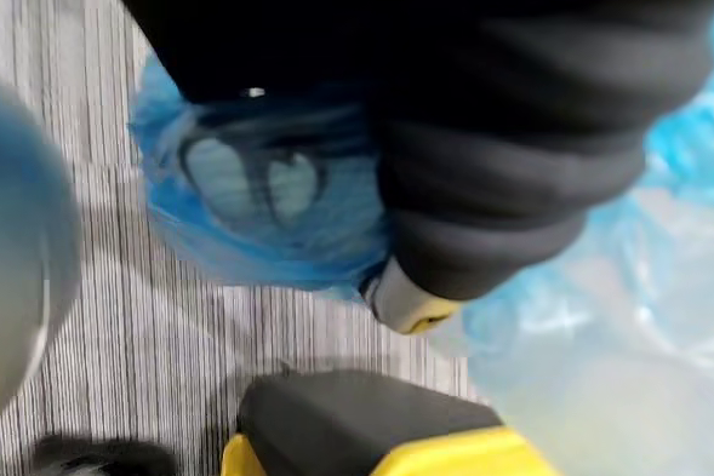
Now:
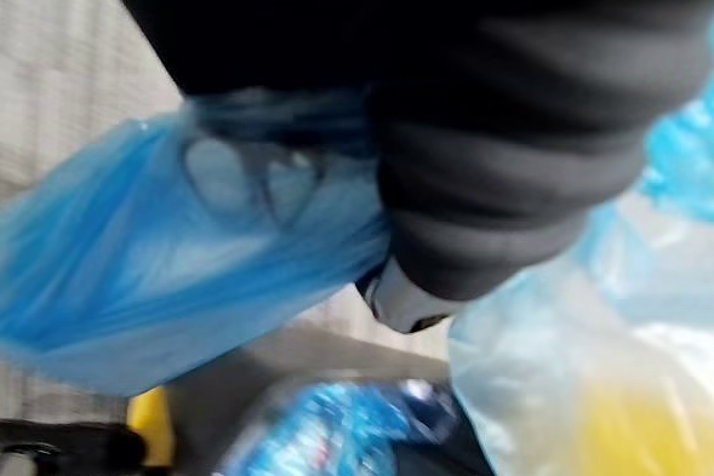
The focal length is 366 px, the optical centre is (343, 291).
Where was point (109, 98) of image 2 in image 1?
hidden
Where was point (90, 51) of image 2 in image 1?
hidden
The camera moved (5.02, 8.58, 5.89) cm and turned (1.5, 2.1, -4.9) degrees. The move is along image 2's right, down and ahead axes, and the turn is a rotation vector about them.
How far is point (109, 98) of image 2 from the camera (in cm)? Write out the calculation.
Same point in image 1: hidden, so can't triangulate
Estimated depth ≈ 49.1 cm
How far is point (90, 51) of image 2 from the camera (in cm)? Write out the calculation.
Same point in image 1: hidden, so can't triangulate
Estimated depth ≈ 47.8 cm
